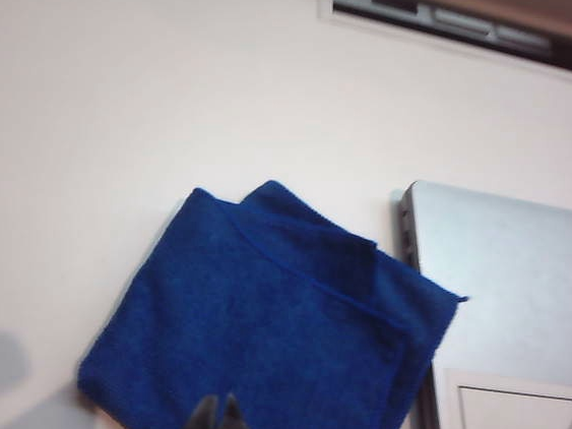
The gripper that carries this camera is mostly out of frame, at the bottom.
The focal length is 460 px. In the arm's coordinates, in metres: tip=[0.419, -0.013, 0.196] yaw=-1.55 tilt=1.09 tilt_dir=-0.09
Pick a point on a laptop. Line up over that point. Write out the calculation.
Laptop: pixel (501, 394)
Going straight down, the gripper lands: below the picture
Gap right in the picture: about 0.176 m
Gap up in the picture: about 0.047 m
Picture right, in the arm's axes = (cos(yaw), sin(yaw)) = (cos(-1.55), sin(-1.55)) = (0.021, -1.000)
Picture up, in the arm's axes = (-sin(yaw), cos(yaw)) = (1.000, 0.021)
Move = gap right * picture right + gap up * picture up = 0.176 * (0.021, -1.000) + 0.047 * (1.000, 0.021) = (0.051, -0.175) m
Target = tip + move = (0.419, -0.013) + (0.051, -0.175) = (0.470, -0.188) m
Distance to move = sqrt(0.051^2 + (-0.175)^2) = 0.182 m
Lined up before the move (within 0.02 m)? 0.182 >= 0.02, so no
